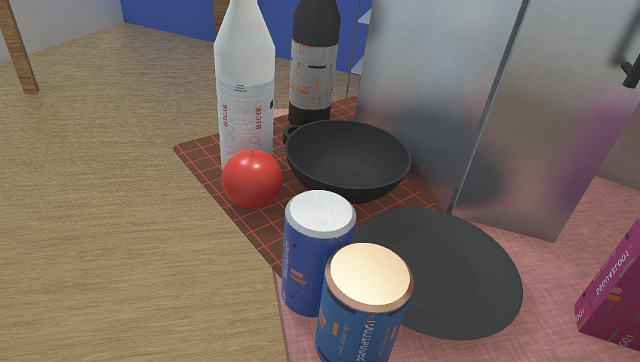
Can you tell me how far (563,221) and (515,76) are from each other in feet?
0.681

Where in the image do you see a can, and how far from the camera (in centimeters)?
(362, 304), 31.7 centimeters

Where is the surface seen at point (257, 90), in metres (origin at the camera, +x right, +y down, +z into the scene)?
(-0.079, -0.114, 0.522)

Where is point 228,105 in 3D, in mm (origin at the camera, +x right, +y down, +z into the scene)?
(-118, -98, 533)

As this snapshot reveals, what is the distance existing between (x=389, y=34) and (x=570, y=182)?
0.308 m

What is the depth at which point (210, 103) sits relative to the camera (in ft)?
8.904

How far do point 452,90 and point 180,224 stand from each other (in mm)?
1526

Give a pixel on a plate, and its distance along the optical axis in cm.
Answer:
(448, 272), 49.0 cm

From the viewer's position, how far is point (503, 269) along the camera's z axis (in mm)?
485

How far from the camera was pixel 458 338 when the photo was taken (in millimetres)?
400

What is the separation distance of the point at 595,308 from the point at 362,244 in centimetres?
26.0

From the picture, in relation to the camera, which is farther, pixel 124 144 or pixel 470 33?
pixel 124 144

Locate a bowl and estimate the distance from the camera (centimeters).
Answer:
(347, 159), 65.3 centimeters

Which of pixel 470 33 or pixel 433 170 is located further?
pixel 433 170

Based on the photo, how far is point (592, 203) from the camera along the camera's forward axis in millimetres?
638

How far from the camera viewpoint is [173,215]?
6.039 ft

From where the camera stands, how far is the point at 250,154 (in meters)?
0.527

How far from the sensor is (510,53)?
0.446 metres

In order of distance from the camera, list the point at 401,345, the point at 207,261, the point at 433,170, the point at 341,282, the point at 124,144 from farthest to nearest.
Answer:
the point at 124,144 > the point at 207,261 > the point at 433,170 > the point at 401,345 > the point at 341,282

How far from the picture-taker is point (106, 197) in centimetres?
189.3
